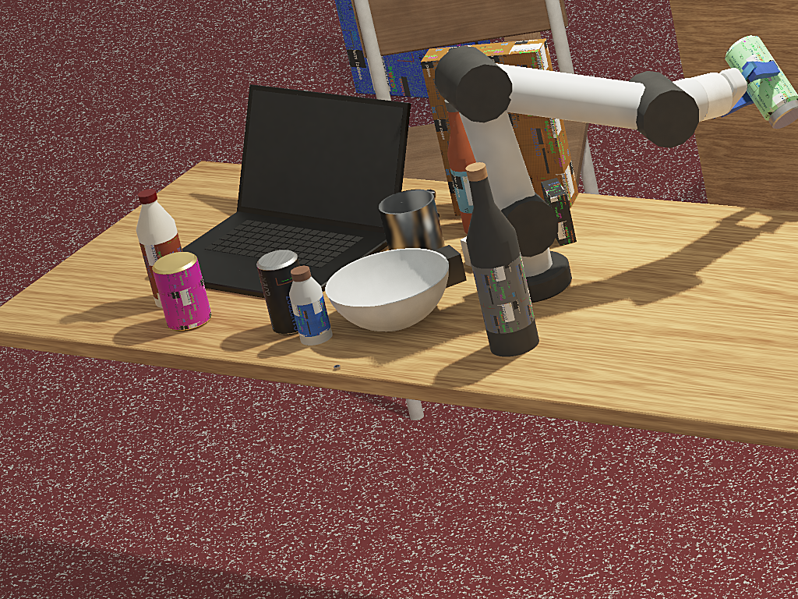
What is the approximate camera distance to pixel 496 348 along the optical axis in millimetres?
5398

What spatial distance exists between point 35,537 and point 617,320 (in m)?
1.960

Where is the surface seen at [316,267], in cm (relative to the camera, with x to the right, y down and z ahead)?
(-13.5, -5.1, 580.8)

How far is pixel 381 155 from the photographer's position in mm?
5881

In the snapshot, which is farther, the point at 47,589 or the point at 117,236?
the point at 47,589

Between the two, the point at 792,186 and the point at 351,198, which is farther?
the point at 792,186

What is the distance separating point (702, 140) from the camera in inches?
268.72

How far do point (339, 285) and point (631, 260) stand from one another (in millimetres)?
462

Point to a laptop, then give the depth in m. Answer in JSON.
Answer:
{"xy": [307, 186], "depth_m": 5.985}

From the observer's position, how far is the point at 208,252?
595.7 centimetres

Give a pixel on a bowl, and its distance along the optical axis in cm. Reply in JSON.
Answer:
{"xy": [390, 288], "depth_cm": 565.2}

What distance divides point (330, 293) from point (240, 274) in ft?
1.017

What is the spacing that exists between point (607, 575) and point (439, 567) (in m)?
0.340

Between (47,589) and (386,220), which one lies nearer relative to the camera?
(386,220)

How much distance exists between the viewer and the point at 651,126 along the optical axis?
540.9 cm

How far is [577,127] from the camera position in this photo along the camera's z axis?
23.327ft

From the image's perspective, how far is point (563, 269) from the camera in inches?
218.60

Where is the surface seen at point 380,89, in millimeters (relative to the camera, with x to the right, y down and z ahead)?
(-37, -426, 7235)

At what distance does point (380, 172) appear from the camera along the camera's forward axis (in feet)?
19.295
